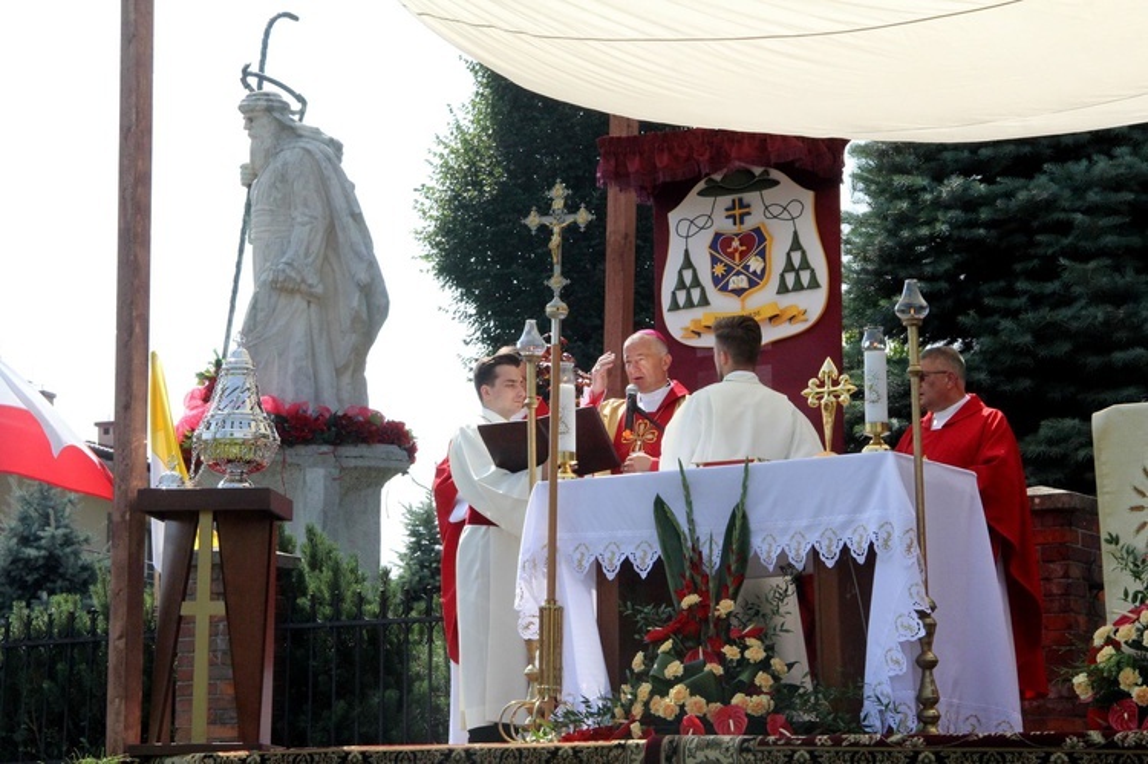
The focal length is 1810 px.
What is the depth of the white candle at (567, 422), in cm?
689.8
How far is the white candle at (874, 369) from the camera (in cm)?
666.0
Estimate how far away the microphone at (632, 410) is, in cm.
734.0
